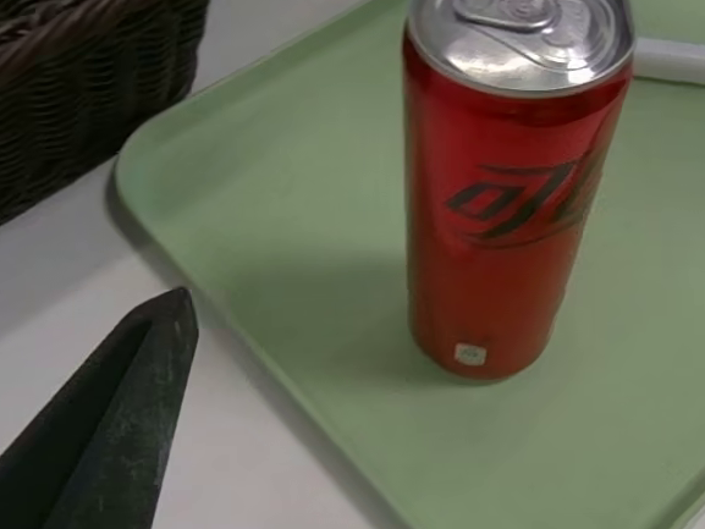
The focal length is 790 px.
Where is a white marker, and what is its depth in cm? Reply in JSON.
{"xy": [673, 61], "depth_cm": 36.6}
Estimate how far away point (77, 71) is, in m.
0.272
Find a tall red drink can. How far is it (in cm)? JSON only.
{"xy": [521, 22], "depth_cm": 17.7}
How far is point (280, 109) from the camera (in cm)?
35.9
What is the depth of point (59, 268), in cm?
31.7
